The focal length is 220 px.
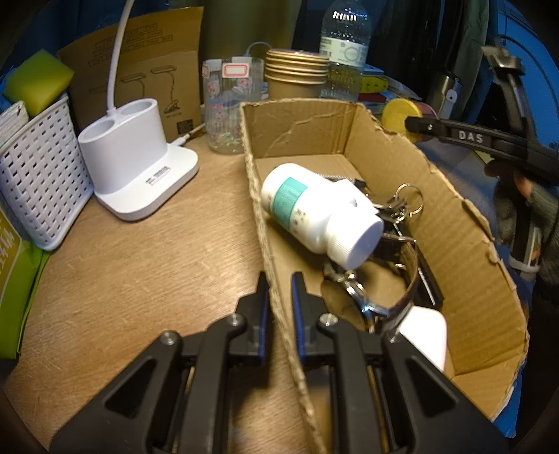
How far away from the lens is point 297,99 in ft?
0.590

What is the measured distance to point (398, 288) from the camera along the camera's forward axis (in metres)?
0.131

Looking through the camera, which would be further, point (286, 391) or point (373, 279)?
point (373, 279)

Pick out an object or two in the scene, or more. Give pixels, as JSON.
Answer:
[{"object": "box", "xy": [464, 224]}]

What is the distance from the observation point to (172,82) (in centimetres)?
18.2

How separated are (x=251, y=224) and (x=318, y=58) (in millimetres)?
183

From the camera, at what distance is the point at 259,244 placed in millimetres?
153

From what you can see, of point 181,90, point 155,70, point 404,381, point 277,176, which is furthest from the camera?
point 181,90

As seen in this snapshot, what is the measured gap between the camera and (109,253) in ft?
0.432

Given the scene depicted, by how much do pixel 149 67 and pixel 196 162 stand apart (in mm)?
130

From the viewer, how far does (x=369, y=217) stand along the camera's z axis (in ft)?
0.347

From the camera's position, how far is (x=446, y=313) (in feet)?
0.349

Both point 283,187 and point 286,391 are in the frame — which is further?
point 283,187

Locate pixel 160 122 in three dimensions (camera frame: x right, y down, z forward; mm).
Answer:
(-120, -104, 178)

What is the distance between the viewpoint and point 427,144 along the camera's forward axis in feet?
1.047

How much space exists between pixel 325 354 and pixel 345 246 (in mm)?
55

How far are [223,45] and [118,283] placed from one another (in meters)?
0.366

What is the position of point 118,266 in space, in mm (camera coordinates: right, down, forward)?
(-120, 32, 127)
